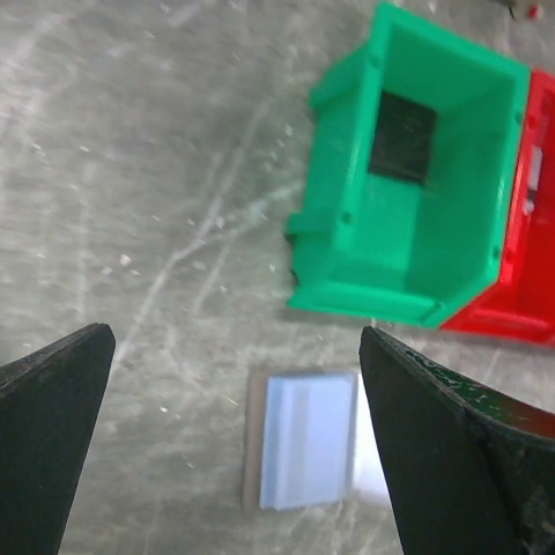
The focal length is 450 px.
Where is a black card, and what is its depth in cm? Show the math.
Position in the image: (402, 137)
Edges: (396, 179), (410, 99)
Apparent span = √((410 − 396)² + (179 − 99)²) = 81 px
Physical span ≈ 6.1 cm
Distance from the camera = focal length × physical span ÷ apparent span = 450 × 6.1 ÷ 81 = 33.9 cm
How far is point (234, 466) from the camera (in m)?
0.321
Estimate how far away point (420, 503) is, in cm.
10.4
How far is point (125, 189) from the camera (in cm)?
28.6
